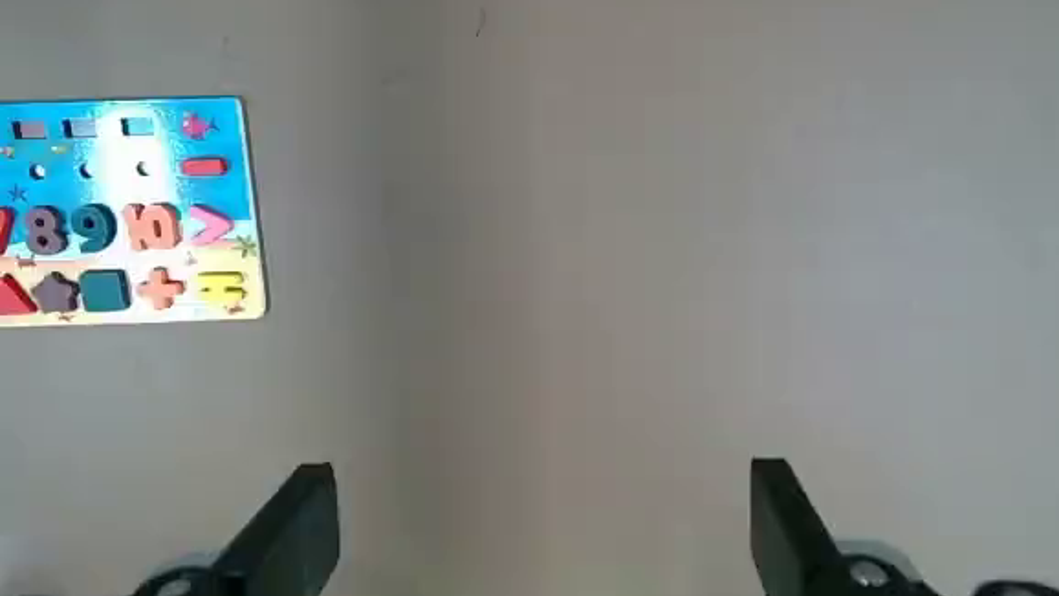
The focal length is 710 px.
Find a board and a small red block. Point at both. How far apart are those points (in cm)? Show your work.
Board: pixel (129, 213), depth ≈ 55.6 cm
Small red block: pixel (196, 165), depth ≈ 55.1 cm
Offset in the image plane ≈ 6.8 cm
Depth offset = 55.6 - 55.1 = 0.5 cm
Straight-line distance = √(offset in the image plane² + depth offset²) = √(6.8² + 0.5²) = 6.8 cm
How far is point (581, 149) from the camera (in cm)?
55.7
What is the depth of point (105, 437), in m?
0.598
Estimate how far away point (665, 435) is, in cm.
60.3
